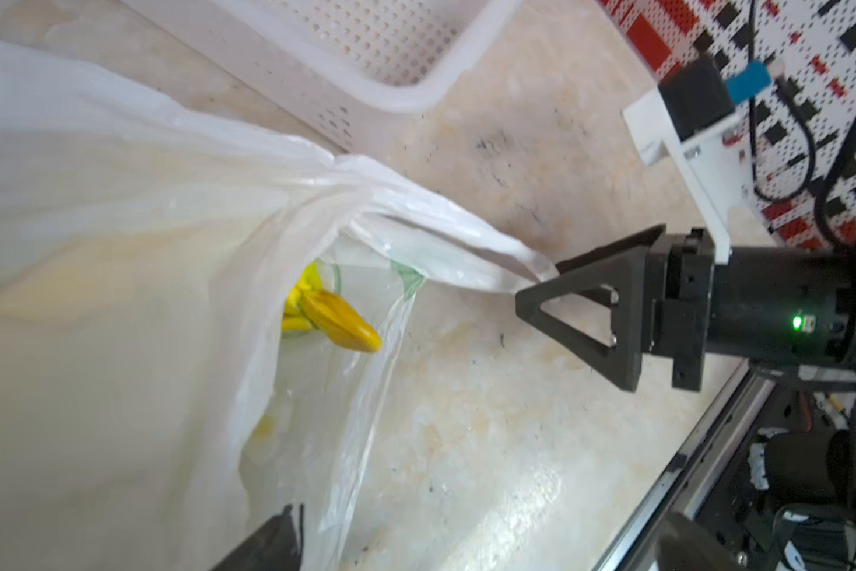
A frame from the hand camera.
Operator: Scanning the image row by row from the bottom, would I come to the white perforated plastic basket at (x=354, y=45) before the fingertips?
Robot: no
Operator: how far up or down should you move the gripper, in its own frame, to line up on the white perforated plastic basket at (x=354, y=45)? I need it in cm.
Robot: 12.7 up
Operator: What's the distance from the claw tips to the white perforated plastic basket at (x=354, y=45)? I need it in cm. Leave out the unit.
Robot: 37.1
